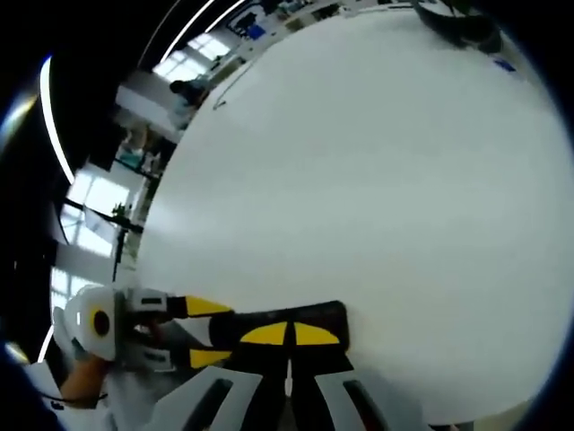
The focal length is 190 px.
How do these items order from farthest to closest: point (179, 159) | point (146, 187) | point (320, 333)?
point (146, 187) → point (179, 159) → point (320, 333)

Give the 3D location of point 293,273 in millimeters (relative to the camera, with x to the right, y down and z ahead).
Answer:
(4, 36, 158)

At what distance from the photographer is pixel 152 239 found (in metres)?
0.522

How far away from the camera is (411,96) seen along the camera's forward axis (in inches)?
5.16

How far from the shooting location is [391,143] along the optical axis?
5.37 inches

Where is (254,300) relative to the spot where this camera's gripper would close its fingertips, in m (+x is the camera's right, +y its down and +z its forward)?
(-0.045, 0.012, 0.047)

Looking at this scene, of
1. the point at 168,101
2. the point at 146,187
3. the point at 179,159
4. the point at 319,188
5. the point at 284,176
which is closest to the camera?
the point at 319,188

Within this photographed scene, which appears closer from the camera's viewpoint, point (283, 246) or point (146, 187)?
point (283, 246)

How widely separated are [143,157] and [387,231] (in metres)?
2.158

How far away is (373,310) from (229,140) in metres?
0.378

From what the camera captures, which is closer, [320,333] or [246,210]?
[320,333]

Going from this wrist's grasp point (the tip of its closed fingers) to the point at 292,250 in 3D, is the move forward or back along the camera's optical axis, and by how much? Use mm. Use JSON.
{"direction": "forward", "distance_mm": 39}

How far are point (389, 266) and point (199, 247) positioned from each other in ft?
0.855

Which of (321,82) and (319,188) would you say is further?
(321,82)

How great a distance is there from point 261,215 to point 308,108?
164 mm

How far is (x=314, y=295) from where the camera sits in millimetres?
140

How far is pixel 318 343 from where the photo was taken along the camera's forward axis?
78 millimetres

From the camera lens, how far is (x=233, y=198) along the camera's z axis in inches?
9.92

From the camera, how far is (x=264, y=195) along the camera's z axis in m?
0.213

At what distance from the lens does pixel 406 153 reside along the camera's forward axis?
12.6 centimetres

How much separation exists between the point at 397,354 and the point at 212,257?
0.236 metres

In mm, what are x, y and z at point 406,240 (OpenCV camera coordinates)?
(80, 6, 111)

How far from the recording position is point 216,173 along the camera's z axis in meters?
0.321

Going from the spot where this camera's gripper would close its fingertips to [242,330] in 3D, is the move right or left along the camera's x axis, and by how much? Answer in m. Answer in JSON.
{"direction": "left", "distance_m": 0.052}

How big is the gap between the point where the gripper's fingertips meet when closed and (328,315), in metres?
0.020

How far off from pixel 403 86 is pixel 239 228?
0.862 feet

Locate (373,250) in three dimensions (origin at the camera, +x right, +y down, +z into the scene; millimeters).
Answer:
(60, 14, 124)
